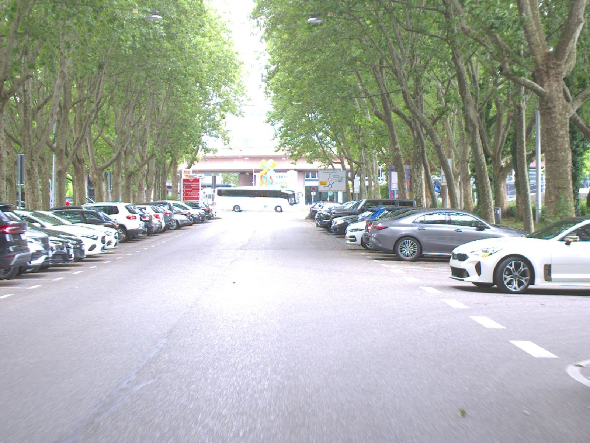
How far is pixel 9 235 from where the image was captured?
2347 cm

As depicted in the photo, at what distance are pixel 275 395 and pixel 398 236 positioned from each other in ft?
77.5

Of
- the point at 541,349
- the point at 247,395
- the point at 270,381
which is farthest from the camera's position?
the point at 541,349

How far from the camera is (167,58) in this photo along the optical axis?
64.5 metres

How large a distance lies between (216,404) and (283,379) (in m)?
1.45

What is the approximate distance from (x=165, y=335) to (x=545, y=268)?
947cm

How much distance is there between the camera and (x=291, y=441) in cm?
811

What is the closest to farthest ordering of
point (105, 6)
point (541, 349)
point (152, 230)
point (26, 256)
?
point (541, 349)
point (26, 256)
point (105, 6)
point (152, 230)

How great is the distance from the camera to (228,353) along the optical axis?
12783 millimetres

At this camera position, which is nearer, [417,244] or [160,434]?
[160,434]

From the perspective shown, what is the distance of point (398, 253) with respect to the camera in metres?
33.6

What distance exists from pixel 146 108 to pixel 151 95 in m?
0.83

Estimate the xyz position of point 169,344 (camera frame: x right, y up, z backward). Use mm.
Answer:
(-1328, -1297, -13379)

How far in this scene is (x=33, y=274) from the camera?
1095 inches

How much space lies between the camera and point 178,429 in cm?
845

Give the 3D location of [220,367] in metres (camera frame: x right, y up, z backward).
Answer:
(-0.68, -1.33, -11.59)

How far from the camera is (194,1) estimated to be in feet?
225

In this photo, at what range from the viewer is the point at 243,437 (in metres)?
8.25

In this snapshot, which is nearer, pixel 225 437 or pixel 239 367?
pixel 225 437

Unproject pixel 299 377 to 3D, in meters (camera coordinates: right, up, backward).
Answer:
(0.04, -1.36, -11.11)

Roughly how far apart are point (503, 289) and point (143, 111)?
5494 cm

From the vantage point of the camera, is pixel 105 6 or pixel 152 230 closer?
pixel 105 6

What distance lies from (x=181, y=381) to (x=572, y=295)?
43.9ft
